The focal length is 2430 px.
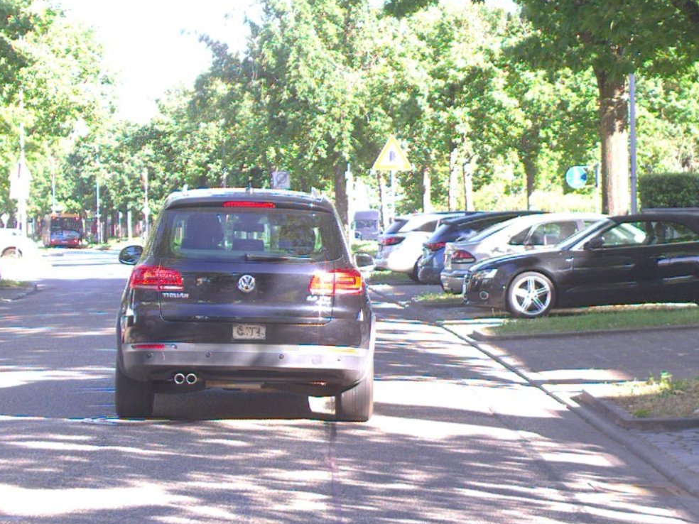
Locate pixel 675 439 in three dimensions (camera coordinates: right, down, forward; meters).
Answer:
(2.21, 1.19, 16.48)

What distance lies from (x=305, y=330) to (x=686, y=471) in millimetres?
2810

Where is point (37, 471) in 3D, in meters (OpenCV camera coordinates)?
(-1.79, 1.19, 13.95)

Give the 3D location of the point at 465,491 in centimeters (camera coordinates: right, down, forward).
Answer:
(63, 124, 1320)

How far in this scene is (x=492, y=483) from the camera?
13.5 m

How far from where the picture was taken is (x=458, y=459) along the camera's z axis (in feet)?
48.9

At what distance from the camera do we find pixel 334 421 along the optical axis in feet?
56.1

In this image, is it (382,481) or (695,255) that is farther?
(695,255)

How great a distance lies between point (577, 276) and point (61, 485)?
21139 mm

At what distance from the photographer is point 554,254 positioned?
33438mm

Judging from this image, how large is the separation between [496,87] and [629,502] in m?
43.8

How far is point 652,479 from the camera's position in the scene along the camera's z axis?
14371 mm

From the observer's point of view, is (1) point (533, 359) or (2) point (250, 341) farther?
(1) point (533, 359)

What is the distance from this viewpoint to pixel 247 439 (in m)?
15.8

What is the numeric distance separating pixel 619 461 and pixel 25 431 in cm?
407

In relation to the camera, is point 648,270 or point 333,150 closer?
point 648,270

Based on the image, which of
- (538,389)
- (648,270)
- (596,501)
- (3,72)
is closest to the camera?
(596,501)

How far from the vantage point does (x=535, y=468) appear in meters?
14.6

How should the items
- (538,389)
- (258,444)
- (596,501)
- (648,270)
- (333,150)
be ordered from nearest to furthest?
(596,501)
(258,444)
(538,389)
(648,270)
(333,150)

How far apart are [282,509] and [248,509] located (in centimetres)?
17

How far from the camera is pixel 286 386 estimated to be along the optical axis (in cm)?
1689

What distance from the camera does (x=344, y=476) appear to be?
13.8 m

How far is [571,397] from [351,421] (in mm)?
3512
